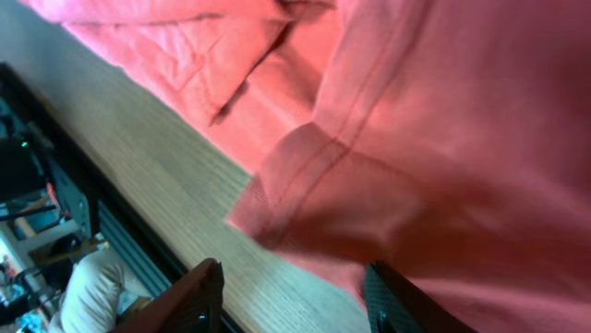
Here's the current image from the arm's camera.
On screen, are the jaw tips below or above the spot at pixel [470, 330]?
above
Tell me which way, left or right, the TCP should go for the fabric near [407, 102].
right
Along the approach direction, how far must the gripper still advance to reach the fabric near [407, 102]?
0.029 meters
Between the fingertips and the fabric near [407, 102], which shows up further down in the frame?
the fingertips
